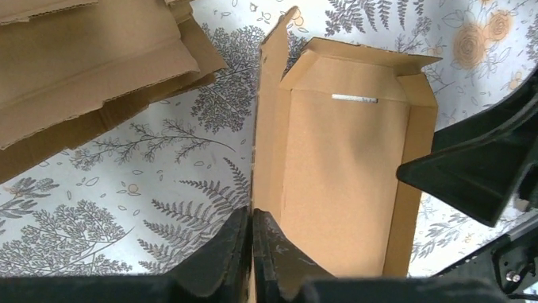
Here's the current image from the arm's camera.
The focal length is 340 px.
Operator: To drop the plain brown cardboard paper box at [18, 77] out of the shot soonest, which way should the camera pan, left or right?
Robot: right
Operator: Going by the picture, should the plain brown cardboard paper box at [18, 77] be shifted left or right to make it less off-centre?
Robot: right
